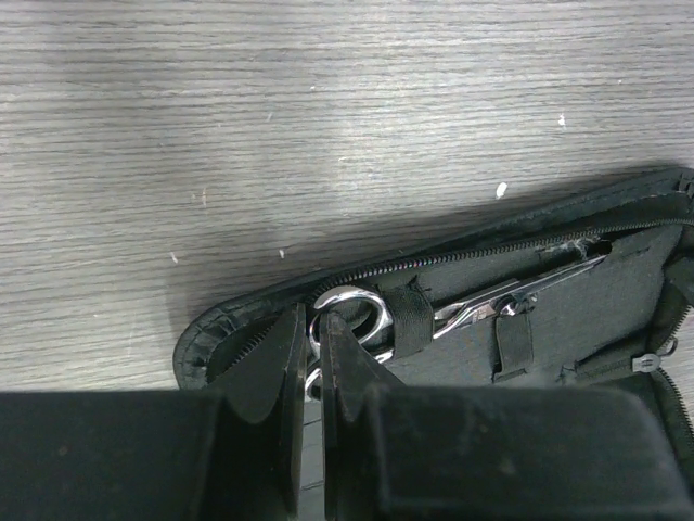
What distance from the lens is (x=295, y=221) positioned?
0.498ft

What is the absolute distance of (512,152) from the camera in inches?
6.39

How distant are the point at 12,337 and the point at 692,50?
0.797 ft

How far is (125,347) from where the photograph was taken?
0.16 meters

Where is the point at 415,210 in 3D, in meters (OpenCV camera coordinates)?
(0.023, -0.017, 0.163)

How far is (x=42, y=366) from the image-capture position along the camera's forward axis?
151mm

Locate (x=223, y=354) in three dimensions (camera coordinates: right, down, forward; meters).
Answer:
(-0.043, 0.033, 0.160)

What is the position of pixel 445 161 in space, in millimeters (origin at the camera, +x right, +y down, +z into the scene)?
(32, -33, 157)

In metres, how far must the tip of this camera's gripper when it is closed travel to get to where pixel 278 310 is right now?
0.01

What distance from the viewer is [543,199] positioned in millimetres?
177

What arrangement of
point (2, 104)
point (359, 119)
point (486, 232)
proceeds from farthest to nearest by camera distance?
point (486, 232) → point (359, 119) → point (2, 104)

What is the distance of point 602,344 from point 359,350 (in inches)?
6.27

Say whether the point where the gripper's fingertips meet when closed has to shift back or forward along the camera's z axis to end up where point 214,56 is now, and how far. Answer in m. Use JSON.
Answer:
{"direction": "back", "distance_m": 0.028}

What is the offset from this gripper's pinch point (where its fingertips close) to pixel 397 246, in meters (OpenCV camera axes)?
(0.030, -0.024, 0.020)

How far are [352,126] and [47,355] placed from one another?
0.12 m

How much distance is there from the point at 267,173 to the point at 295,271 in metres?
0.04

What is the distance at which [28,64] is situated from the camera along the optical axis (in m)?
0.11

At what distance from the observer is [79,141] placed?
0.397 feet

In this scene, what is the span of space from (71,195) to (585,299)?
19.3 centimetres

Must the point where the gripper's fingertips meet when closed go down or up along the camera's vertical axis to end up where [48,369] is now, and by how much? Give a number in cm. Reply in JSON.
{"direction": "down", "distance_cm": 1.8}

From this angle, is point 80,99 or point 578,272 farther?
point 578,272

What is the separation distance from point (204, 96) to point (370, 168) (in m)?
0.06

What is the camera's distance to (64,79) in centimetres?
11.3

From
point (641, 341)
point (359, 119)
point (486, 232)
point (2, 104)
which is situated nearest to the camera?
point (2, 104)

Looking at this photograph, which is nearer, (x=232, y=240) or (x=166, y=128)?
(x=166, y=128)

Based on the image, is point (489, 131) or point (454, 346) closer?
point (489, 131)

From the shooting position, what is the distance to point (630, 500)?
0.03 meters
